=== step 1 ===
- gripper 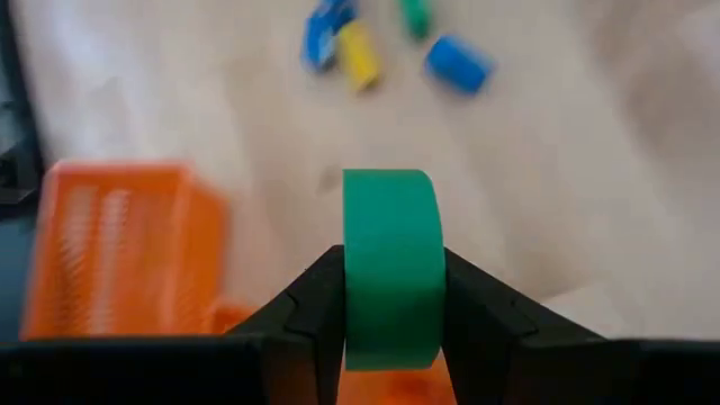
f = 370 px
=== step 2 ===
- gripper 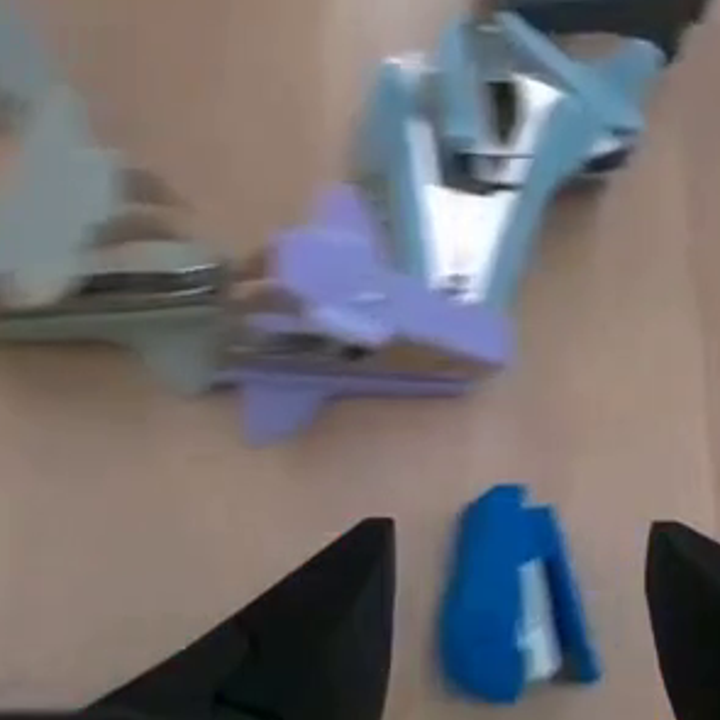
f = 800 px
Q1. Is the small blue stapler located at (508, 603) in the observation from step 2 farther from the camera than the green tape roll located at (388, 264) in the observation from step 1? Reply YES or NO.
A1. YES

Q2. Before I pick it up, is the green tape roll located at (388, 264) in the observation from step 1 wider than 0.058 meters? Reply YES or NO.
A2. NO

